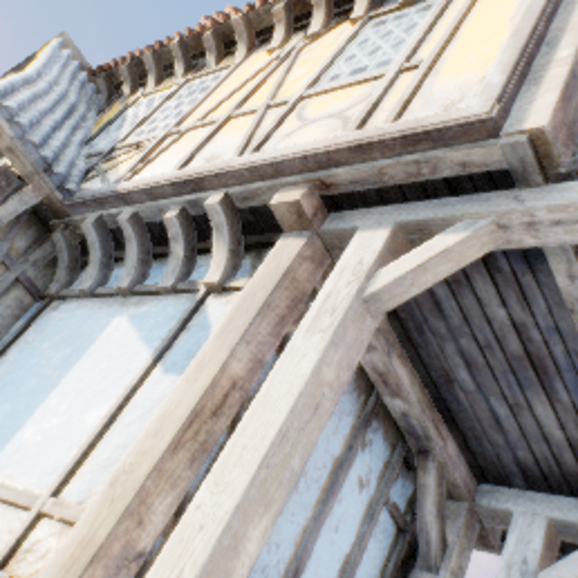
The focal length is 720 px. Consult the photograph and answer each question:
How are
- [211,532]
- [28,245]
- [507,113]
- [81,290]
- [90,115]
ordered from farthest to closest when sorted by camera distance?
1. [90,115]
2. [28,245]
3. [81,290]
4. [507,113]
5. [211,532]

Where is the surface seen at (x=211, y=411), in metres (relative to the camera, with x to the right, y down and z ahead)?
(-0.42, 0.62, 3.91)

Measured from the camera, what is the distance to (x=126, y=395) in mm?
4499

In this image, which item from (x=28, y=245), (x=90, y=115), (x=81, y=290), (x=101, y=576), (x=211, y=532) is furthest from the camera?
(x=90, y=115)

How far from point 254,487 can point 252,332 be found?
110 centimetres

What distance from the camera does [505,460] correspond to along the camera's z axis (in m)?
5.85

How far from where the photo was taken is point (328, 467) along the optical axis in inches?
209

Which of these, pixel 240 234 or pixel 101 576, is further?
pixel 240 234

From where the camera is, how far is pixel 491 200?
13.2ft

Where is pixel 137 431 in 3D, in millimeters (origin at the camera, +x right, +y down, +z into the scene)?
(-885, 793, 4231)

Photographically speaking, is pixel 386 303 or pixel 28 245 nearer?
pixel 386 303

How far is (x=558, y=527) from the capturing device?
18.8 ft

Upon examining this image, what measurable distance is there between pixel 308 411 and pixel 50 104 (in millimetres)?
5027

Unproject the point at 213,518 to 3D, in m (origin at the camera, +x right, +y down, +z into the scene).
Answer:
(-0.33, 0.94, 3.17)

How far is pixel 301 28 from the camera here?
23.9 ft

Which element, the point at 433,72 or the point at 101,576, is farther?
the point at 433,72

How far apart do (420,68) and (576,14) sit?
1.02 m

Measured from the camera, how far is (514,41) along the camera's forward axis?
14.4ft

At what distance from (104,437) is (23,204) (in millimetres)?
2820

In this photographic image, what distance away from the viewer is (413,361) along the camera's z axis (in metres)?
5.53

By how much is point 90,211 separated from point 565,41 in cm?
399

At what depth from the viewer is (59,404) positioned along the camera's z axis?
4878 millimetres

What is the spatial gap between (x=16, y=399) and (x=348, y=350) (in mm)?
2695
